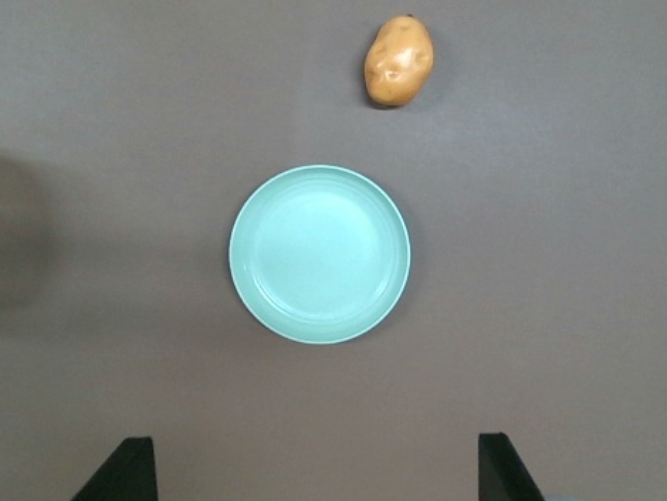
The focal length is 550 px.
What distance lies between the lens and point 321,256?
0.613 meters

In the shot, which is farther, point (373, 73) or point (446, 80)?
point (446, 80)

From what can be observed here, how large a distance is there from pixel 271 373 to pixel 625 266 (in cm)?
42.8

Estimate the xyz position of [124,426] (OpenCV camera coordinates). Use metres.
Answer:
(-0.247, 0.208, 0.658)

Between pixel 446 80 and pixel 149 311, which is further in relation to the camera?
pixel 149 311

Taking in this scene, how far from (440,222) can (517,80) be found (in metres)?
0.177

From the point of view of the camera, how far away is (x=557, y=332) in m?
0.627

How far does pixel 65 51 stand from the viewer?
0.601 meters

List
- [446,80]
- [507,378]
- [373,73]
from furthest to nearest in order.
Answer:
[507,378]
[446,80]
[373,73]

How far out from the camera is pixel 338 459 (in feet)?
2.152

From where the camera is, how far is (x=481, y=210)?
610 mm

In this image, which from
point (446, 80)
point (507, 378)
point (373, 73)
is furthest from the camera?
point (507, 378)

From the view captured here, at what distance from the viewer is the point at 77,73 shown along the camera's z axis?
23.77 inches

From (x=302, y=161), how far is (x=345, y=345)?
217 mm

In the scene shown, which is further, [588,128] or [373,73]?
[588,128]

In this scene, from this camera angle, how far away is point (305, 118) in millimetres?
603

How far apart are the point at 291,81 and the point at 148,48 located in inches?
6.28

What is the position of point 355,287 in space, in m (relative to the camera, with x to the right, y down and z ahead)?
(0.025, 0.041, 0.617)

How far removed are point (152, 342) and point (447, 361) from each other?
0.343 m

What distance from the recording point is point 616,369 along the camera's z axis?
0.631m

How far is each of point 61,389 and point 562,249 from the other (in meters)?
0.605

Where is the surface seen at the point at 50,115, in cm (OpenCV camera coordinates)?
(-31.2, -14.9, 61.1)

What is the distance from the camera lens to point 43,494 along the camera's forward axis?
673 millimetres
